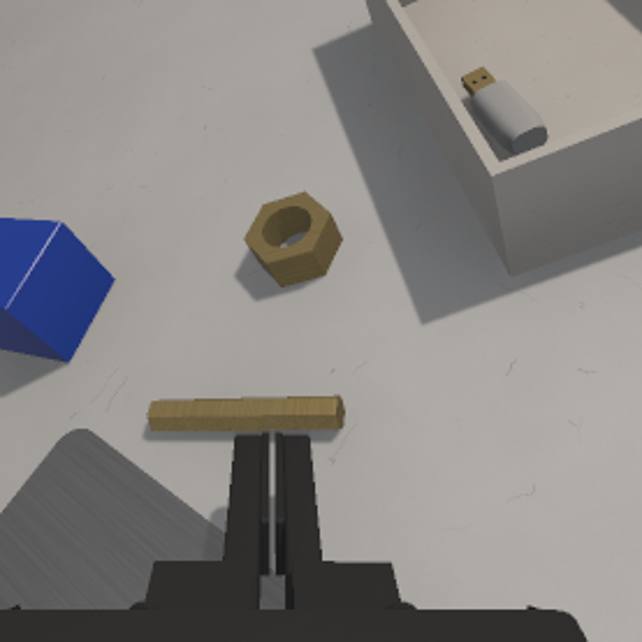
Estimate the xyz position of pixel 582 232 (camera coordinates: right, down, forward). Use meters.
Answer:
(0.069, -0.024, 0.186)

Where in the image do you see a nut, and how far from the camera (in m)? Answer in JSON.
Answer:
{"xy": [286, 225], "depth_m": 0.225}

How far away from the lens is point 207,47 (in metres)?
0.312

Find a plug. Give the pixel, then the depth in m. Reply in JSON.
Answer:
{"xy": [504, 112], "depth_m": 0.209}

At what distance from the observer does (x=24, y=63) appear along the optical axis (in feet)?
1.202

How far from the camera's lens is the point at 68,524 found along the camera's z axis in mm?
196

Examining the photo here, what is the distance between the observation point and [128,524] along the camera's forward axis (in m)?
0.191

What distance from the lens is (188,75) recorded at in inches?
11.98

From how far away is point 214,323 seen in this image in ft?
0.721

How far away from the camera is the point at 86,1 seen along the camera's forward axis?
0.386 meters

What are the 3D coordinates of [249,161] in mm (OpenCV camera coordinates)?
(-29, -62, 257)

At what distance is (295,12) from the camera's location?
0.304 metres

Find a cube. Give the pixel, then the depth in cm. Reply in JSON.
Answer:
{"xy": [28, 288], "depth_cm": 20.9}
